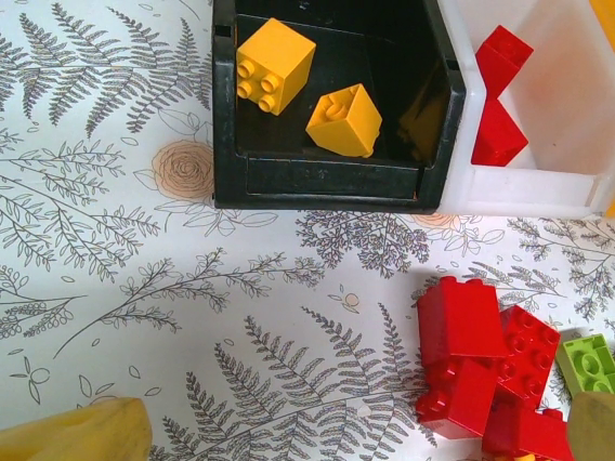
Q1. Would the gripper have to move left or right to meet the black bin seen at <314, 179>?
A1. My answer: left.

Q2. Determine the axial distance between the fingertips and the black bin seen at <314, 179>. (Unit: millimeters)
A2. 139 millimeters ahead.

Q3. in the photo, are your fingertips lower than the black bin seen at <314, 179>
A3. Yes.

